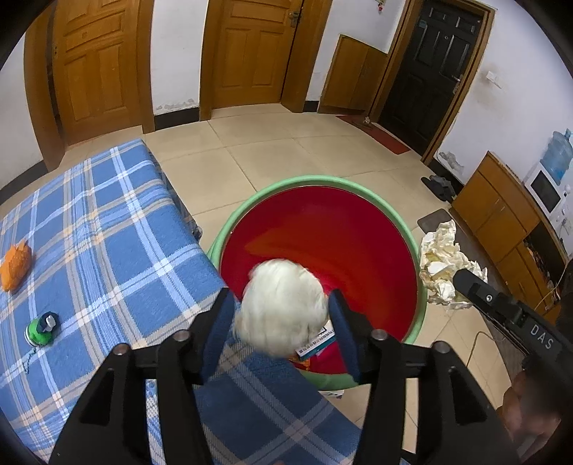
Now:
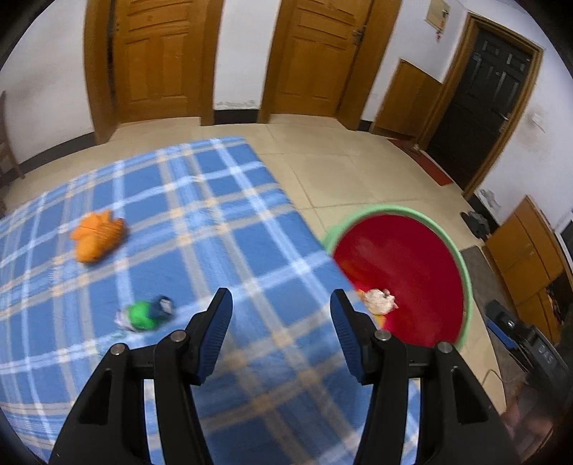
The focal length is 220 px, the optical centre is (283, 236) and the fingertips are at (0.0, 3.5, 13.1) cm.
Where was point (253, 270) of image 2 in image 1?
[118, 277]
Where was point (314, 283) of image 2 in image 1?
[175, 283]
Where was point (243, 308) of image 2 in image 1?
[108, 319]
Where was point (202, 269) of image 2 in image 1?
[80, 282]
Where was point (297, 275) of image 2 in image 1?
[159, 277]
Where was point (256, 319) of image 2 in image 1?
[117, 330]
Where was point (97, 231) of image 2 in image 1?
[10, 262]
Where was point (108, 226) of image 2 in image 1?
[17, 255]
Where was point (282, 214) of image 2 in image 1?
[154, 211]
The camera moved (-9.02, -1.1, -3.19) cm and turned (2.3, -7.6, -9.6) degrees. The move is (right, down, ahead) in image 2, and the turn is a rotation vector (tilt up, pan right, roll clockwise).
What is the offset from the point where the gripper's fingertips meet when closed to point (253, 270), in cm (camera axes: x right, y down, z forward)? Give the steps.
In image 1: (118, 277)
Lens distortion: too large to triangulate
Depth: about 18.3 cm
Right of the camera = (x - centre x) * depth / focal length = (253 - 283) * 18.3 / 220 = -2.5 cm
Down from the camera = (y - centre y) * depth / focal length = (270 - 236) * 18.3 / 220 = 2.8 cm
From the fingertips = (right, down, depth) - fingertips = (-2.5, 2.8, 18.3) - (0.0, 3.5, 13.1) = (-2.5, -0.7, 5.2) cm
Between the fingers? no
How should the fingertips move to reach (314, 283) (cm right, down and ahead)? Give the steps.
In image 1: (175, 283)
Lens distortion: too large to triangulate
Depth: about 18.5 cm
Right of the camera = (x - centre x) * depth / focal length = (314 - 283) * 18.5 / 220 = 2.6 cm
Down from the camera = (y - centre y) * depth / focal length = (283 - 236) * 18.5 / 220 = 4.0 cm
From the fingertips = (right, down, depth) - fingertips = (2.6, 4.0, 18.5) - (0.0, 3.5, 13.1) = (2.6, 0.5, 5.4) cm
Between the fingers? no
